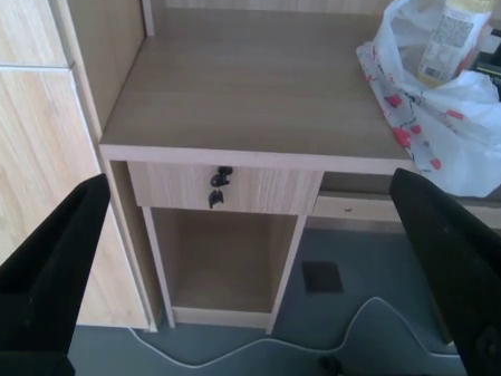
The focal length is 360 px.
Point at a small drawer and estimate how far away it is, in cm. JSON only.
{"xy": [265, 191], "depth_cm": 56.1}
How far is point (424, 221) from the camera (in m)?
0.11
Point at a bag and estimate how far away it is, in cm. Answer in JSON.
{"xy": [468, 135], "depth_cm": 42.2}
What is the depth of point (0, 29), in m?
0.38
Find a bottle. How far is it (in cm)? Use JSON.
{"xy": [468, 9], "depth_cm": 50.4}
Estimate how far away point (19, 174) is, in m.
0.54
